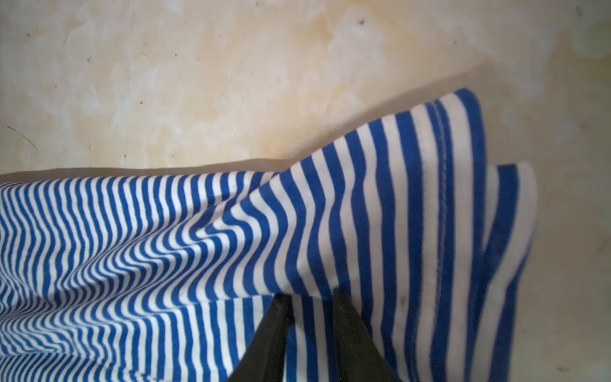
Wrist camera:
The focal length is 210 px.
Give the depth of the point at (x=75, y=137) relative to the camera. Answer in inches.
6.2 inches
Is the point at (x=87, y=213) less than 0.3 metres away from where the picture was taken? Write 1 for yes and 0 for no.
1
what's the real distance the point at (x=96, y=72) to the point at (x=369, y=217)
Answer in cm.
20.0 centimetres
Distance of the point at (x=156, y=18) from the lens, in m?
0.129 metres
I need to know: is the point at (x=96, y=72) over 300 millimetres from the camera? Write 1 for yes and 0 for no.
0
